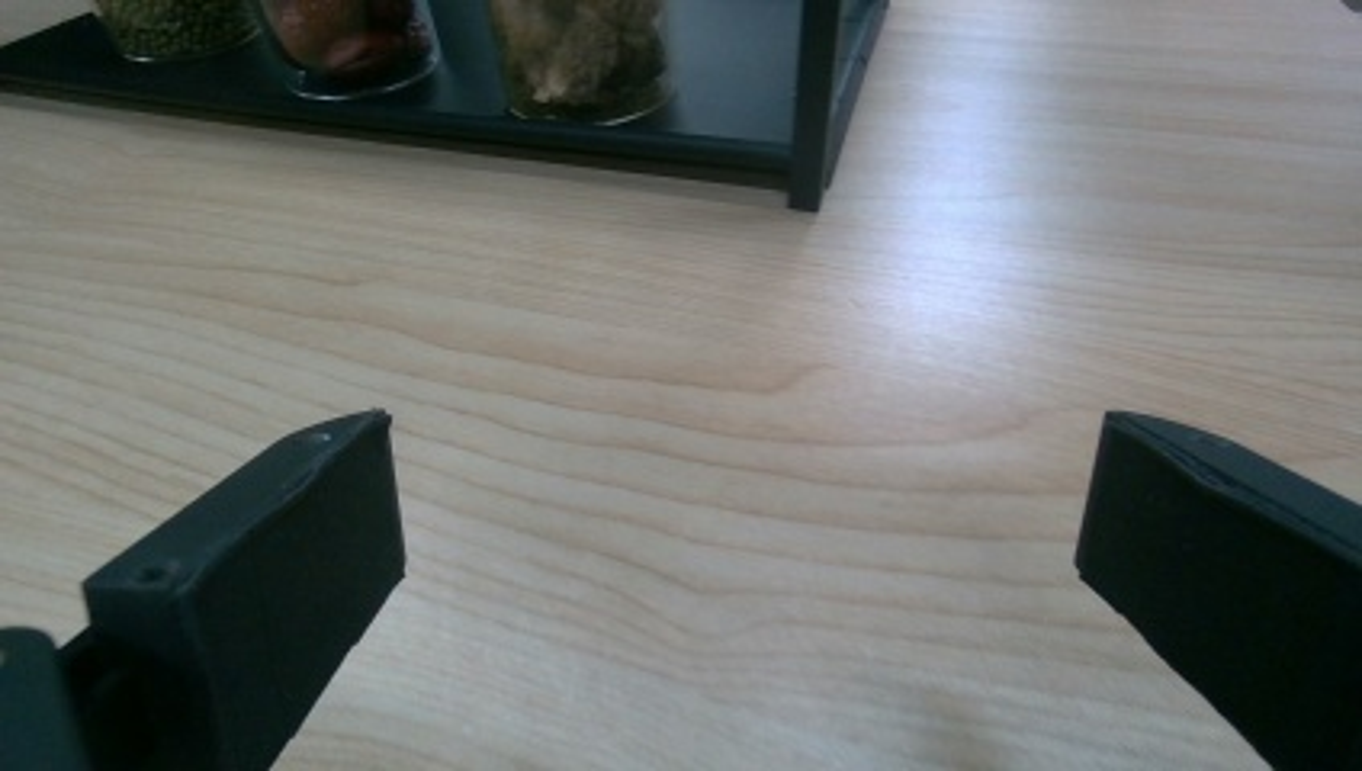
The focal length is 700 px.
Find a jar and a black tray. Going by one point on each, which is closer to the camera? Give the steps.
Jar: at (583, 49), depth ≈ 23.2 cm
Black tray: at (769, 56), depth ≈ 28.2 cm
Depths: 23.2 < 28.2
Closer to the camera: jar
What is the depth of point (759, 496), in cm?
14.6
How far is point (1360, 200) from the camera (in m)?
0.21
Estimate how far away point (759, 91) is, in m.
0.26
